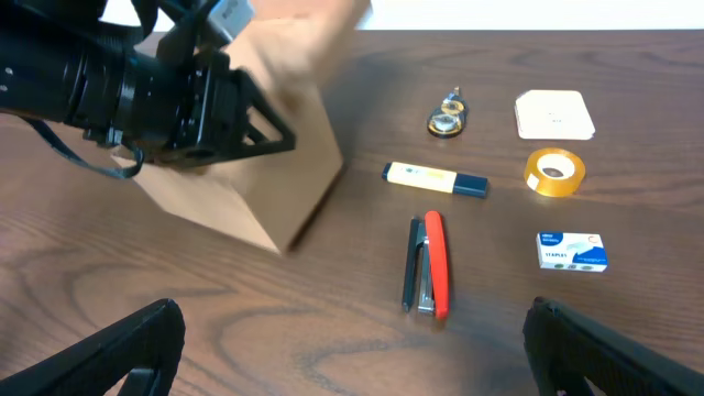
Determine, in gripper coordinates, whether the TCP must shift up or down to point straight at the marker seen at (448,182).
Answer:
Down
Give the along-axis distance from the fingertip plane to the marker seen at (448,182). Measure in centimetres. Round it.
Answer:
~29 centimetres
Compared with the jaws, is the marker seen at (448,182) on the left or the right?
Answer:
Right
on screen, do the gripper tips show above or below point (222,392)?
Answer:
Above
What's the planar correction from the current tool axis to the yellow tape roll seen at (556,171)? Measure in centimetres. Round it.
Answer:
Right 22 centimetres and down 6 centimetres
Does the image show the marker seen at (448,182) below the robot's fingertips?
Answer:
No
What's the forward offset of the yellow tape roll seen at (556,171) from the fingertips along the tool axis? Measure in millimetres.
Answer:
~281 millimetres
